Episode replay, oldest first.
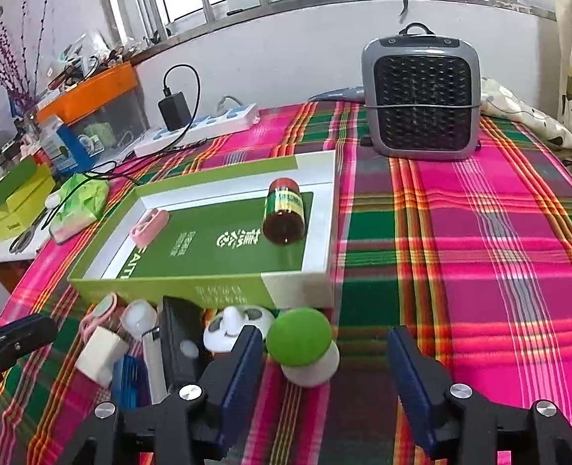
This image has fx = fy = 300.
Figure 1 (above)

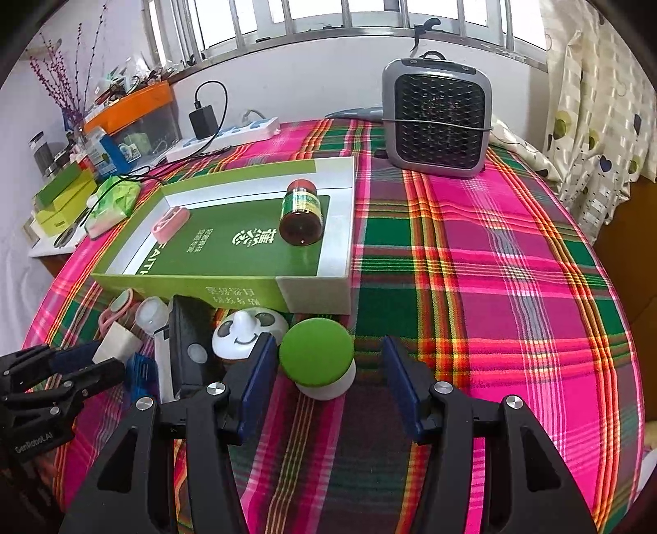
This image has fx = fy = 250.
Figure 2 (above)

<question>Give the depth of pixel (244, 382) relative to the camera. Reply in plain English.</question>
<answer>Pixel (244, 382) sits about 7.9 cm away.</answer>
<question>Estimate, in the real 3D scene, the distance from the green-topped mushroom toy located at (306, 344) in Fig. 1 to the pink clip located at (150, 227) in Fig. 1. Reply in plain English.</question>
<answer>It comes to 22.2 cm.</answer>
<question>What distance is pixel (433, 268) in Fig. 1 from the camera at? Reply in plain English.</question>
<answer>It's roughly 18.4 cm from the lens.</answer>
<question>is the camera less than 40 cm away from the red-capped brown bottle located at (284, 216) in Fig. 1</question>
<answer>yes</answer>
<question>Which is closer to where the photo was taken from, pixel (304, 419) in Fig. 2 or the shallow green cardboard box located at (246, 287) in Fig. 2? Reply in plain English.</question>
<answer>Pretty sure it's pixel (304, 419) in Fig. 2.</answer>
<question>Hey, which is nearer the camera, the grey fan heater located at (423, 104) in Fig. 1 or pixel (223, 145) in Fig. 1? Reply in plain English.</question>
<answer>It looks like the grey fan heater located at (423, 104) in Fig. 1 is nearer.</answer>
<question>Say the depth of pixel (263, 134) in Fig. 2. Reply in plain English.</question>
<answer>Roughly 39.1 cm.</answer>
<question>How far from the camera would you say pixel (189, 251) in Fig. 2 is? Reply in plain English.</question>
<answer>20.9 cm, roughly.</answer>
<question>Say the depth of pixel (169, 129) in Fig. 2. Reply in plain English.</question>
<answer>Roughly 55.3 cm from the viewpoint.</answer>
